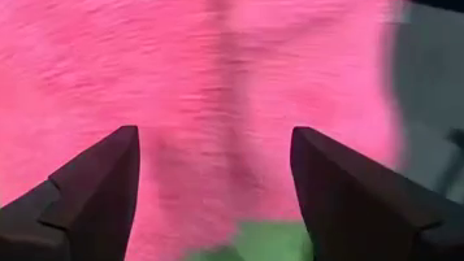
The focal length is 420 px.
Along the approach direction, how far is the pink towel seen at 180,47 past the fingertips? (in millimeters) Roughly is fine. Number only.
38
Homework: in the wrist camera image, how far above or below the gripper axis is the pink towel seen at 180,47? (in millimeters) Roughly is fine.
up 16
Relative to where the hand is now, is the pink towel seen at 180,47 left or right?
left
